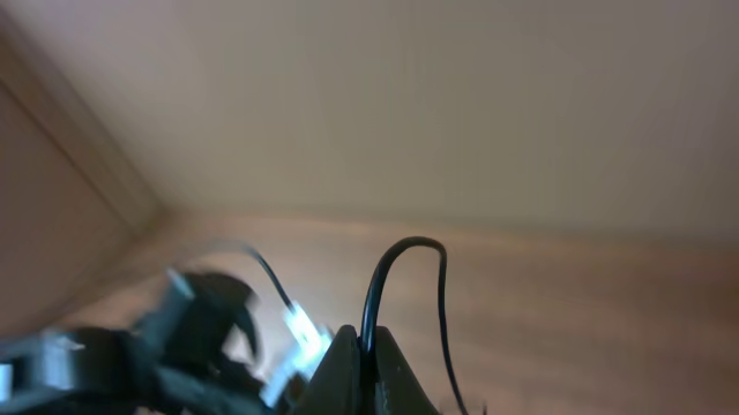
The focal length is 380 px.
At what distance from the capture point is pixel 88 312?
817mm

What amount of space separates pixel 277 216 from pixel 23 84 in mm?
595

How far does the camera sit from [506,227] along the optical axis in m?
0.71

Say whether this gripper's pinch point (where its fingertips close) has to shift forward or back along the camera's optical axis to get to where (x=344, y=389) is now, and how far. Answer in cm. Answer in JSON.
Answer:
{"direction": "back", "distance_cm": 3.2}

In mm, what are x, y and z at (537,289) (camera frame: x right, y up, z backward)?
(275, -133, -596)

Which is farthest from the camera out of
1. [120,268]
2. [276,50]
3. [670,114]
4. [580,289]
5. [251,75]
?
[120,268]

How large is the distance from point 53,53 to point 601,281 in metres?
1.16

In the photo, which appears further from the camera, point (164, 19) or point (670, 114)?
point (164, 19)

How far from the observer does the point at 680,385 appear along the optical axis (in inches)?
17.96

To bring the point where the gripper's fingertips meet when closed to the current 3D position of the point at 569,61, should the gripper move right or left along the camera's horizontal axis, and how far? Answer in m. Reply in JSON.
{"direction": "right", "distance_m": 0.265}

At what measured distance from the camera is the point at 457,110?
0.58 meters

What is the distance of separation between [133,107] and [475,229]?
793mm

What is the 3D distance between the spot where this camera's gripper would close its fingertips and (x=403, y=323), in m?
0.54

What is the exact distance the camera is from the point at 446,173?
2.230ft

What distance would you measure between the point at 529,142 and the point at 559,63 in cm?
12.7

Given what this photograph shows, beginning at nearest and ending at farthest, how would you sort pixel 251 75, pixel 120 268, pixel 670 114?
pixel 670 114 < pixel 251 75 < pixel 120 268

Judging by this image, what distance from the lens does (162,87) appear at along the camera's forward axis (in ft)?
2.51

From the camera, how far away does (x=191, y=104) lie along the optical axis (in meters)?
0.77

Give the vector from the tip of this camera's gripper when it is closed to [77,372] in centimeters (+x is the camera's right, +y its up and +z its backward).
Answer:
(-19.0, -7.5, -15.1)

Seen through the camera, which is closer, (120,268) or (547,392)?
(547,392)

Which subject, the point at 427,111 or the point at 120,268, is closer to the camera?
the point at 427,111

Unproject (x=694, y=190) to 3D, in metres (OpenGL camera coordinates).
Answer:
(0.481, 0.023, -0.542)

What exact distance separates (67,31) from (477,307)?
942 mm

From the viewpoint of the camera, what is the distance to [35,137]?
31.68 inches

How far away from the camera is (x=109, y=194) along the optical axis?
953mm

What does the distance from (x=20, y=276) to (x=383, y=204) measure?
31.29 inches

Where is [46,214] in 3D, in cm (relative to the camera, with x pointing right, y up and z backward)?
(-71.6, -1.8, -83.2)
